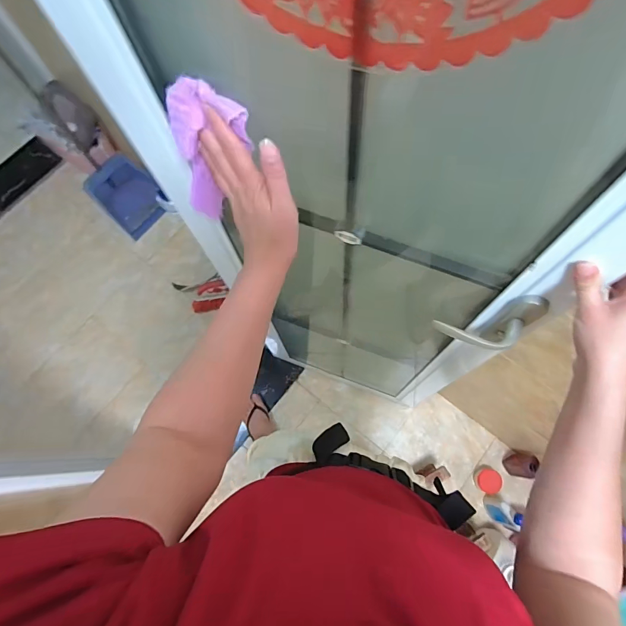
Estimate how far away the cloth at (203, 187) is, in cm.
39.7
